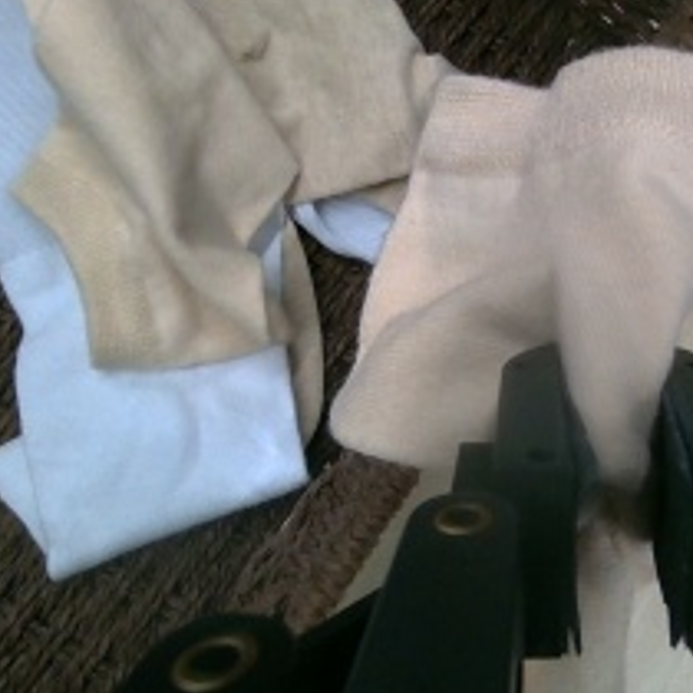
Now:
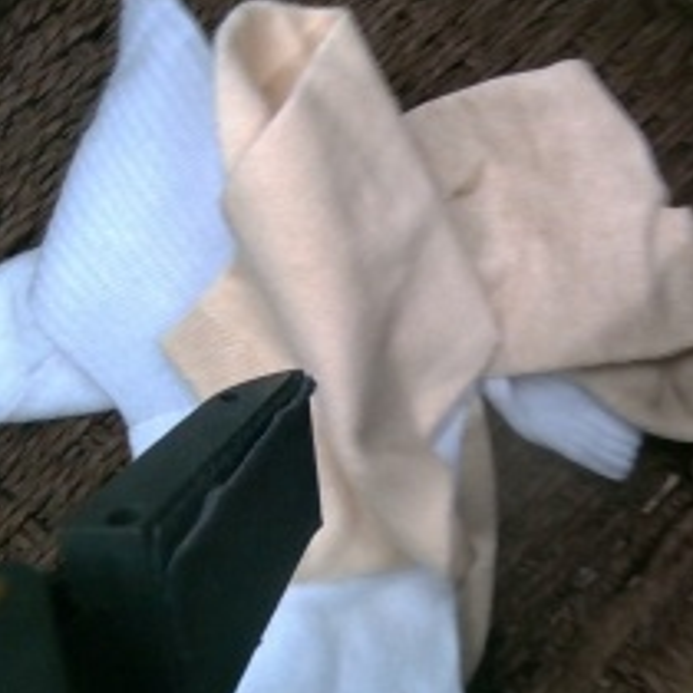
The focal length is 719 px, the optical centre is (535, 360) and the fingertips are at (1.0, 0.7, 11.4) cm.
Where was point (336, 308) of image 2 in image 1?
[142, 129]
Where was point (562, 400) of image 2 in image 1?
[360, 218]
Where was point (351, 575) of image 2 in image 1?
[201, 361]
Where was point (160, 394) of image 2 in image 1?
[21, 236]
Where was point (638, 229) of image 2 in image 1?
[395, 70]
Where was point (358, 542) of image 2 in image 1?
[201, 333]
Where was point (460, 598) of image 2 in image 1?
[295, 376]
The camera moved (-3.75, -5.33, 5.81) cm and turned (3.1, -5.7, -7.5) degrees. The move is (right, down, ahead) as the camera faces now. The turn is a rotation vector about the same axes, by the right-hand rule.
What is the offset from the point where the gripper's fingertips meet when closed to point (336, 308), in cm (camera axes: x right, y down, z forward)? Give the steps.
In image 1: (142, 129)
Lens distortion: small
Without the rotation = (142, 129) rotated by (-3.1, 5.7, 7.5) degrees = (264, 139)
Disparity in y = 139 − 308 = -169 px
Pixels from centre = 139 − 360 = -221 px
Depth = (focal length × move down − pixels from centre × move ahead) / disparity = (719 × (-5.33) − (-221) × 5.81) / (-169) = (-3832.27 − (-1284.01)) / (-169) = -2548.26 / (-169) = 15.1 cm
Right of the camera = (x − centre x) × depth / focal length = (336 − 535) × 15.1 / 719 = -4.2 cm
Down from the camera = (y − centre y) × depth / focal length = (308 − 360) × 15.1 / 719 = -1.1 cm
From the fingertips = (right, down, depth) − fingertips = (-4.2, -1.1, 15.1) − (1.0, 0.7, 11.4) = (-5.2, -1.8, 3.7) cm
Between the fingers? no
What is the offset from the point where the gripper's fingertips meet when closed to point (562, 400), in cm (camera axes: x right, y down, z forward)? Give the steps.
In image 1: (360, 218)
Lens distortion: small
Without the rotation = (360, 218) rotated by (-3.1, 5.7, 7.5) degrees = (452, 244)
Disparity in y = 244 − 400 = -156 px
Pixels from centre = 244 − 360 = -116 px
Depth = (focal length × move down − pixels from centre × move ahead) / disparity = (719 × (-5.33) − (-116) × 5.81) / (-156) = (-3832.27 − (-673.96)) / (-156) = -3158.31 / (-156) = 20.2 cm
Right of the camera = (x − centre x) × depth / focal length = (562 − 535) × 20.2 / 719 = 0.8 cm
Down from the camera = (y − centre y) × depth / focal length = (400 − 360) × 20.2 / 719 = 1.1 cm
From the fingertips = (right, down, depth) − fingertips = (0.8, 1.1, 20.2) − (1.0, 0.7, 11.4) = (-0.2, 0.4, 8.8) cm
Between the fingers? no
